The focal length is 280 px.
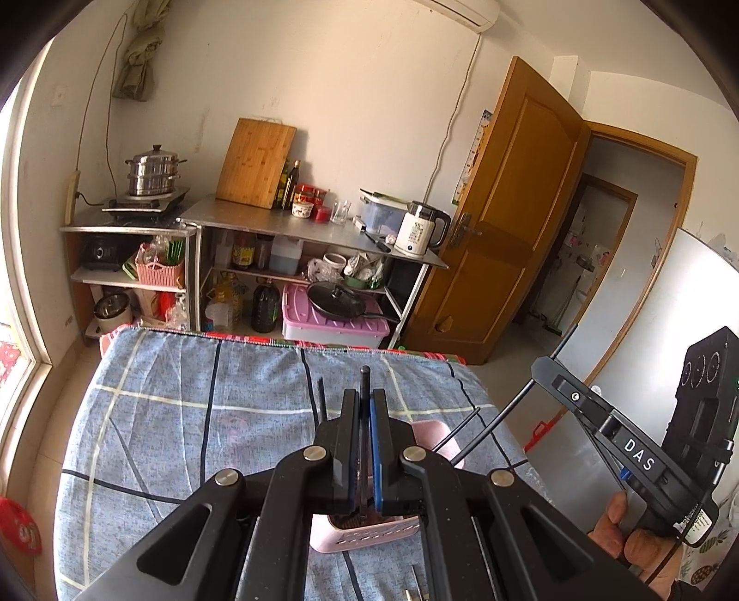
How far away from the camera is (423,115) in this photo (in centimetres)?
123.7

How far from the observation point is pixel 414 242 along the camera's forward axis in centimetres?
119.9

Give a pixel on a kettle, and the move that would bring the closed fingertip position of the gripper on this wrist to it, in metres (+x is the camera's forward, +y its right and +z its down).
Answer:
(420,229), offset (1.037, 0.235, -0.441)

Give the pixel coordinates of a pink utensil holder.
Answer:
(364, 536)

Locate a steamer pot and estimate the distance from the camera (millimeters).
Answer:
(152,171), 799 millimeters

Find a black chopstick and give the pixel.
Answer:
(364, 384)

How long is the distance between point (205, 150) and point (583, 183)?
349.8 centimetres

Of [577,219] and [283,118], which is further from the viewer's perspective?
[577,219]

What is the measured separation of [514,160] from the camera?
1139mm

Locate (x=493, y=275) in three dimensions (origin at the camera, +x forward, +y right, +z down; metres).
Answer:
(1.551, 0.755, -0.286)

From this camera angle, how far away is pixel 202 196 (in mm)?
1204

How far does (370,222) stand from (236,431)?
1.224 meters

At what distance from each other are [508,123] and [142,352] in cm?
163.5

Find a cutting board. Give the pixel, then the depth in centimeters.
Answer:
(256, 162), 114.9 centimeters

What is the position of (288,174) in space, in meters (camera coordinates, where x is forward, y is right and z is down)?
(1.244, -0.389, -0.745)

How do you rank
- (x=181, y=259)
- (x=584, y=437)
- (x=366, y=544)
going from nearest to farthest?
(x=366, y=544)
(x=584, y=437)
(x=181, y=259)

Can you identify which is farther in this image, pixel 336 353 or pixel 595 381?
pixel 595 381

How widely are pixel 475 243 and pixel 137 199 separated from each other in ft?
5.315

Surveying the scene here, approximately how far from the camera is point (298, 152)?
1.228 m

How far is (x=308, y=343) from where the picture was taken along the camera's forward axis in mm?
570

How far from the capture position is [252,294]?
1.543 metres

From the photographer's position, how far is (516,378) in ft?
6.860

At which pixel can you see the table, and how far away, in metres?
(184, 416), 0.330 metres
